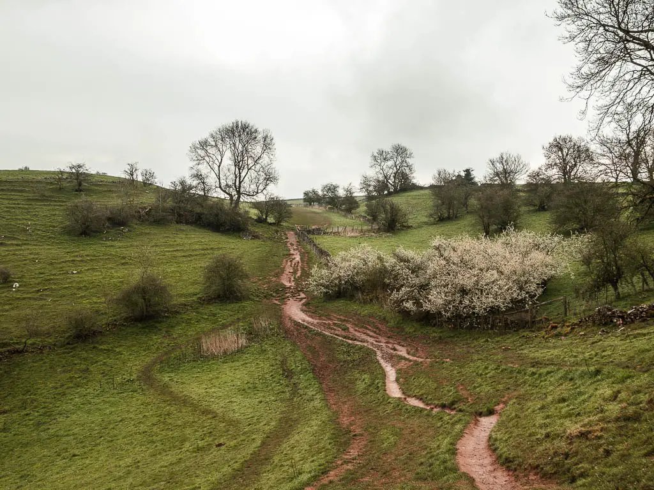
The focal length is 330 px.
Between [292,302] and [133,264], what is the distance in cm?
2072

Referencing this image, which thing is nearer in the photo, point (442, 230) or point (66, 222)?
point (66, 222)

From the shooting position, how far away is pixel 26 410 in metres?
19.1

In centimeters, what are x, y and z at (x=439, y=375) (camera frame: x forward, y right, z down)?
(1678, 571, 666)

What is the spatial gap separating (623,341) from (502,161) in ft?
248

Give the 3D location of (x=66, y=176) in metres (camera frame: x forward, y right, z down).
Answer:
(68.56, -54.32, -14.30)

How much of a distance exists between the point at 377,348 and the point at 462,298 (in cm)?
697

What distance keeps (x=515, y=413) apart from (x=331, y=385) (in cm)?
1066

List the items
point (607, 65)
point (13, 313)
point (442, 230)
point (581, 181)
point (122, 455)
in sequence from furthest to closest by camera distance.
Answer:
point (442, 230) > point (581, 181) > point (13, 313) > point (122, 455) > point (607, 65)

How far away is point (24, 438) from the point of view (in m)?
16.8

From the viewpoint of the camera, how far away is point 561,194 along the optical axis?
136 feet

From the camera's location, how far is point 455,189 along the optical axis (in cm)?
6719

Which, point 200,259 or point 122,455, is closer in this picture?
point 122,455

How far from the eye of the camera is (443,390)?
1513cm

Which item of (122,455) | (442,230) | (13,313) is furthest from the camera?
(442,230)

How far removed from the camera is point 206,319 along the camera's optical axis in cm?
3231

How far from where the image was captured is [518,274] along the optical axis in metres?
24.4

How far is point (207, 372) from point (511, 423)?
19.3 meters

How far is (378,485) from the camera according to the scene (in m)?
9.37

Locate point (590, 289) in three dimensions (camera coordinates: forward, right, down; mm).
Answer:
(20859, 16689, 2812)

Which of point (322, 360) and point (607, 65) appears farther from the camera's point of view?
point (322, 360)

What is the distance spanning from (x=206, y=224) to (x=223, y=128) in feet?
65.5

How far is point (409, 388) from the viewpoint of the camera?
1648cm
